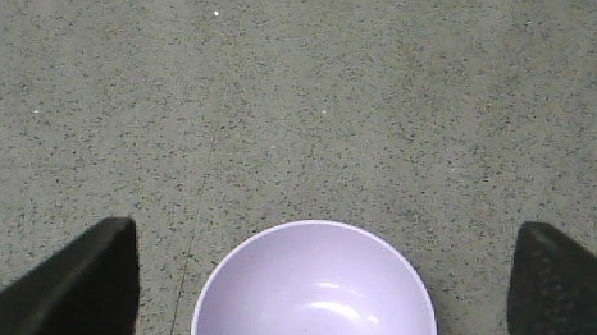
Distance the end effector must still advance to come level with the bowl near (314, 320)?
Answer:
22.3cm
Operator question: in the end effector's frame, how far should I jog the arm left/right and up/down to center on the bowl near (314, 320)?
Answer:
left by 0.7cm, down by 19.5cm
